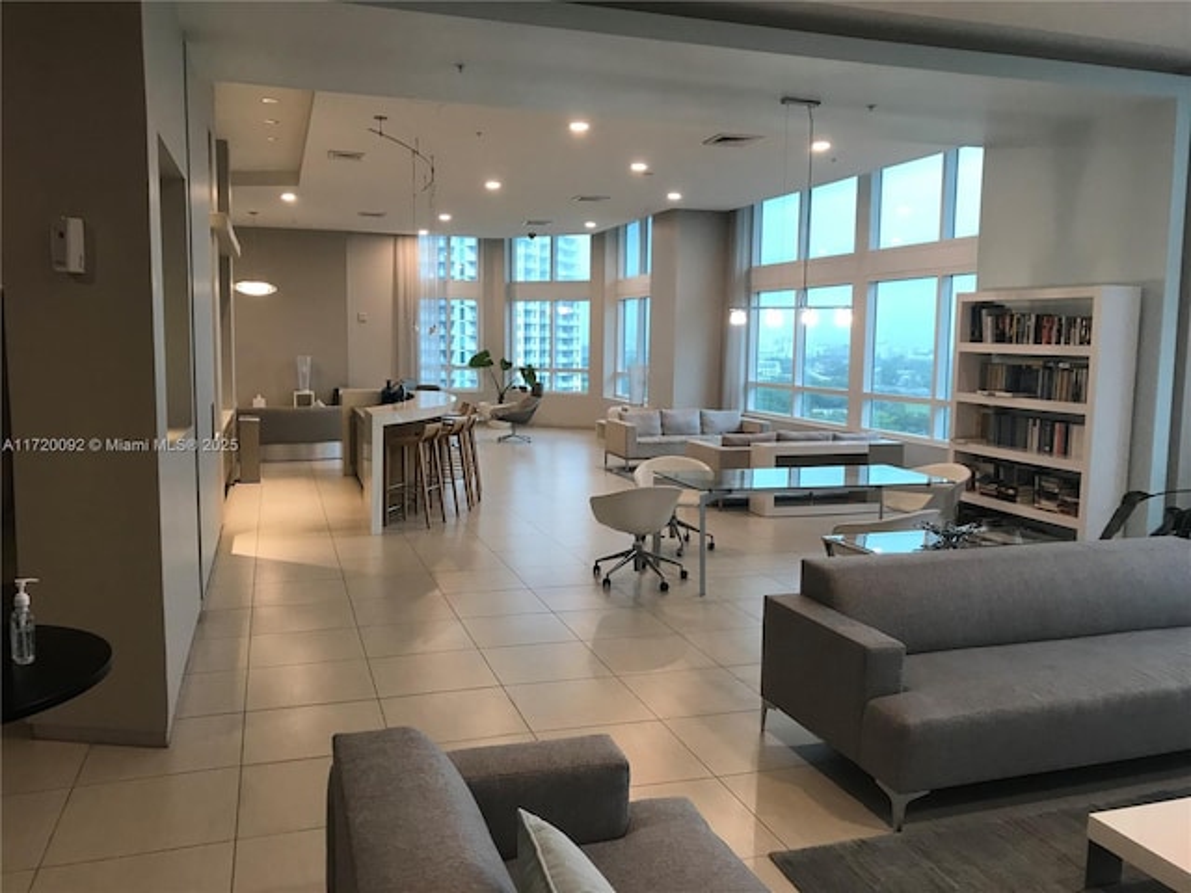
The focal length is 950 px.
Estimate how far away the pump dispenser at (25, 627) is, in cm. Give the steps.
Endpoints: (24, 577), (21, 665)
Physical size: about 22.1 cm
Size in pixels = sqrt((24 - 21)^2 + (665 - 577)^2) = 88 px
Distance from the camera = focal length * physical size / size in pixels = 950 * 22.1 / 88 = 238.6 cm
